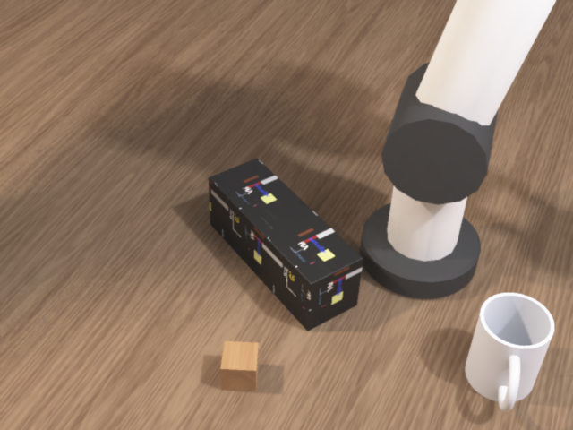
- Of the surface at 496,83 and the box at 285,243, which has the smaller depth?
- The surface at 496,83 is nearer the lens.
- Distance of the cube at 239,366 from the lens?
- Looks like 805 mm.
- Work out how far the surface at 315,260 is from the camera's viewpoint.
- 858 mm or so.
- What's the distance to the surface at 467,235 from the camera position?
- Roughly 951 mm.
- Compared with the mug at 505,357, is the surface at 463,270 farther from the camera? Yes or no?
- Yes
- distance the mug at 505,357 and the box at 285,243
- Roughly 250 mm in a straight line.
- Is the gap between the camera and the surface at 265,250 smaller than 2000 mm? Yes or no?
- Yes
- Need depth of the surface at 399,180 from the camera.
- 833 mm.
